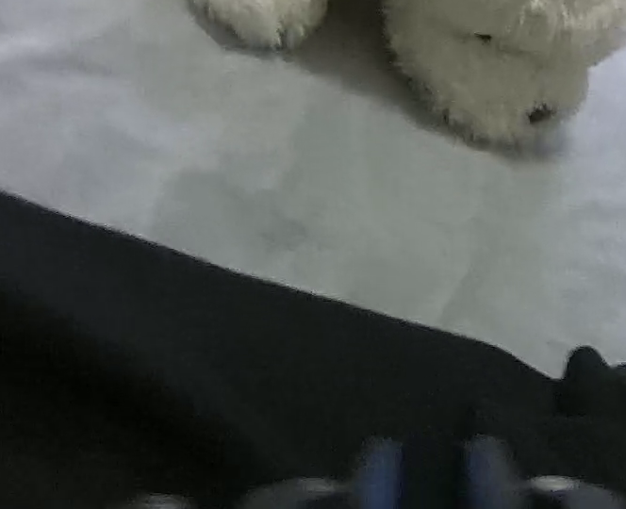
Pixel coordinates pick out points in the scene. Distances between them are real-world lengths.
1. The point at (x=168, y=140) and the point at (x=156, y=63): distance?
4.9 cm
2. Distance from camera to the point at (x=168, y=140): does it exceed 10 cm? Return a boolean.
True
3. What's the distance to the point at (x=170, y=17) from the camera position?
31.2 cm
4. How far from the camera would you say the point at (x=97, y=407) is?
16.2 cm
